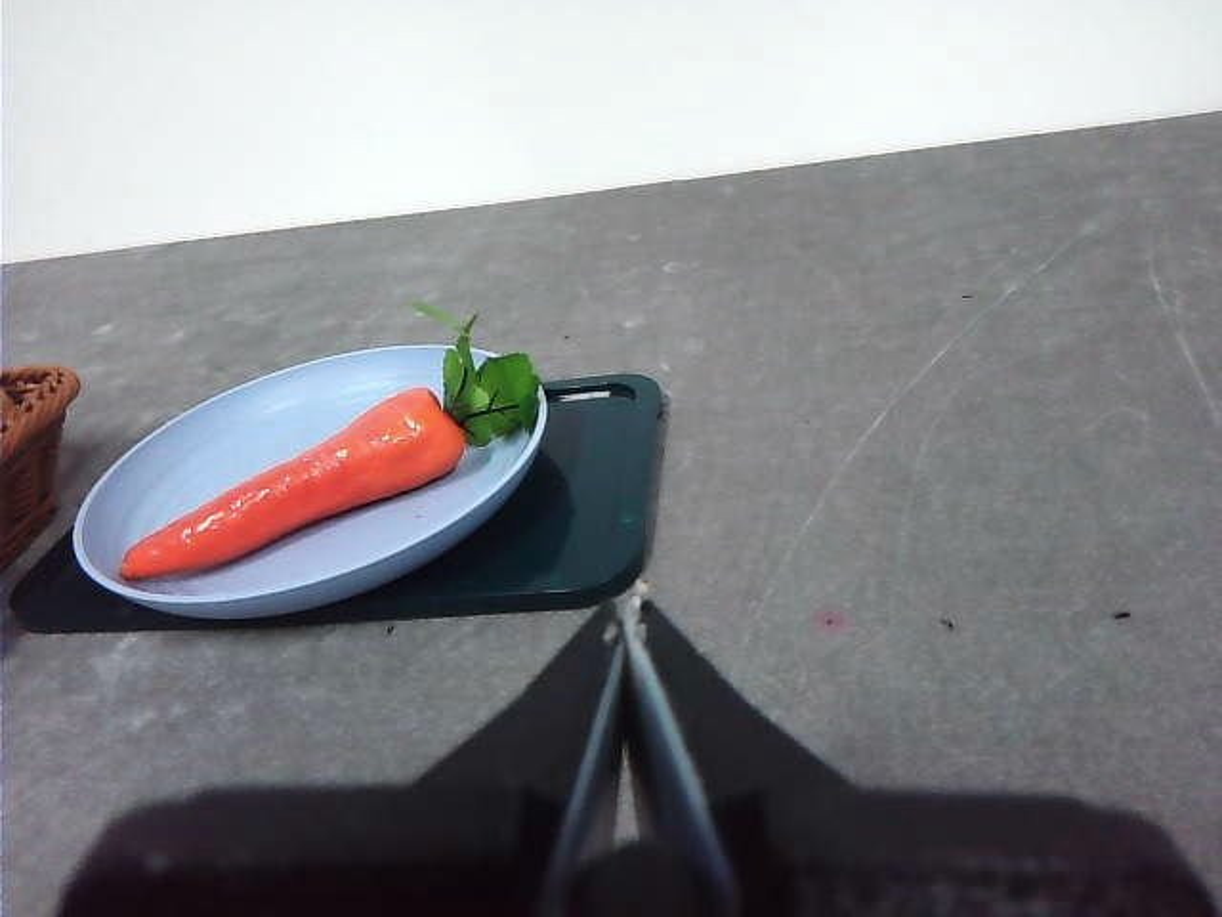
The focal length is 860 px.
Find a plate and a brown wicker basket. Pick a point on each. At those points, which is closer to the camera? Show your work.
Plate: at (270, 419), depth ≈ 43.5 cm
Brown wicker basket: at (35, 392), depth ≈ 39.5 cm
Compare the depths: 39.5 < 43.5
Closer to the camera: brown wicker basket
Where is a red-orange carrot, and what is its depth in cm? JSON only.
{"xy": [405, 440], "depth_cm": 35.9}
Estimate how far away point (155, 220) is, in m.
0.800
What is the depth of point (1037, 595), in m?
0.284
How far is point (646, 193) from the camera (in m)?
0.719
